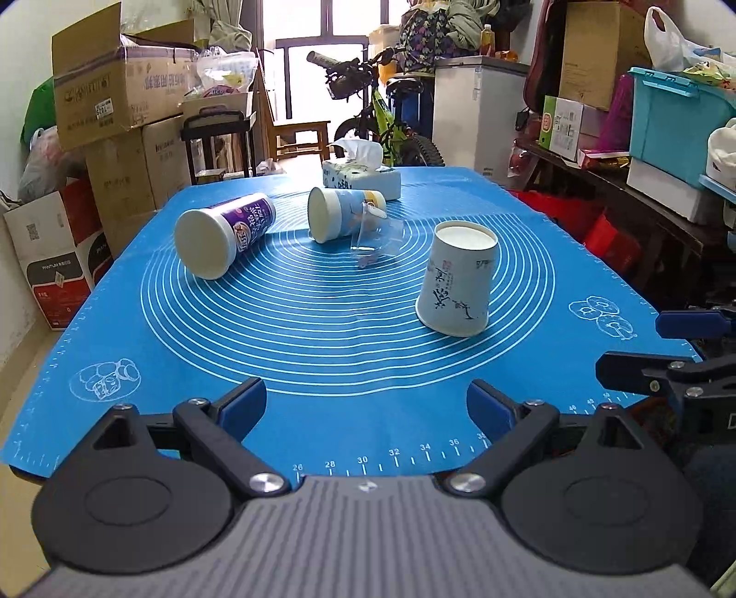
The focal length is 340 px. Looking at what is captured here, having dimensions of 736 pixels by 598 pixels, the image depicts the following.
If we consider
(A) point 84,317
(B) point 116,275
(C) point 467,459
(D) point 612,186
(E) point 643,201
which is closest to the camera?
(C) point 467,459

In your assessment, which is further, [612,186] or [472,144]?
[472,144]

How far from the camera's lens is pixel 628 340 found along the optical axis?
26.6 centimetres

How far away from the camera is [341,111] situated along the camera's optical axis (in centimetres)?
274.1

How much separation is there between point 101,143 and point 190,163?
0.293 meters

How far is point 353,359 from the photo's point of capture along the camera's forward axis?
260 millimetres

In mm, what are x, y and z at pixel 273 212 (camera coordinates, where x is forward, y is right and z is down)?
(425, -122, -113)

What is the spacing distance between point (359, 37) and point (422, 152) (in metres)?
2.498

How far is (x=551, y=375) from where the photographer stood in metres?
0.239

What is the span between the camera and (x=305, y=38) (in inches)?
92.41

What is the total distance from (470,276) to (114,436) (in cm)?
24.1

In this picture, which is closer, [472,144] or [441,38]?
[472,144]

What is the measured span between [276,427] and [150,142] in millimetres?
893

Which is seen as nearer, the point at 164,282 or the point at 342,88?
the point at 164,282

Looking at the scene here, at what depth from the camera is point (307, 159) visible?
2.297 meters

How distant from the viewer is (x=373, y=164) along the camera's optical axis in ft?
1.691

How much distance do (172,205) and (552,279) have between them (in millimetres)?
657

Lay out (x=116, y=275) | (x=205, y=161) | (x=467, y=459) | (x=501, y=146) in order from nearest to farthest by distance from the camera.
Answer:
1. (x=467, y=459)
2. (x=116, y=275)
3. (x=205, y=161)
4. (x=501, y=146)

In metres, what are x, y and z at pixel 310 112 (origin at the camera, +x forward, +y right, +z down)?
(2.780, -0.530, -1.715)

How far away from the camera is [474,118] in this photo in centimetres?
138.0

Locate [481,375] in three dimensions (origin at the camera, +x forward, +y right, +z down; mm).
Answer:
(244, 85, 56)

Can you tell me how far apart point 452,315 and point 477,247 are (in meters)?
0.059

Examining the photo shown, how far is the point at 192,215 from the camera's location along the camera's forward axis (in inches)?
12.52
